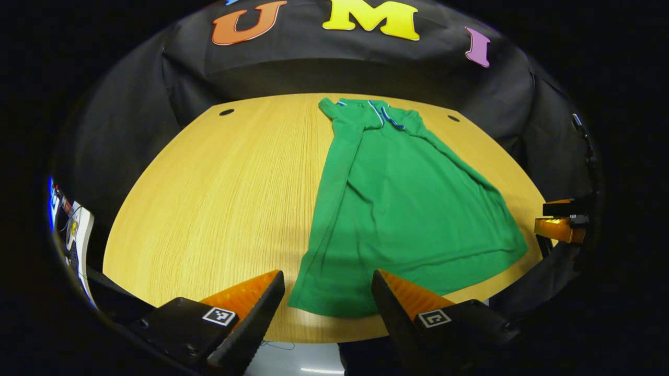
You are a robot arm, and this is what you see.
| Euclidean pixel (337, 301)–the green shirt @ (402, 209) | 14.2 centimeters |
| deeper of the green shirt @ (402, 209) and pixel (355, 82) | Pixel (355, 82) |
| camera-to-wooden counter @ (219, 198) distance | 19.1 centimeters |
